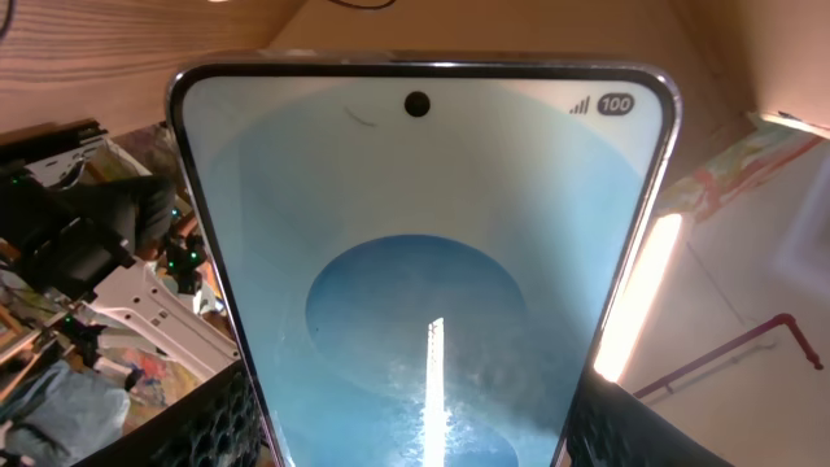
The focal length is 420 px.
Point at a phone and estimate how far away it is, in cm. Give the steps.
Location: (424, 190)
Edge pixels: (215, 261), (630, 261)
Span in the image = 630 - 215 = 415 px
True span ~ 7.2 cm
Depth = focal length * true span / span in the image = 420 * 7.2 / 415 = 7.3 cm
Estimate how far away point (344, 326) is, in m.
0.08
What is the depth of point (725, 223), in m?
2.10
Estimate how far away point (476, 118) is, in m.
0.06
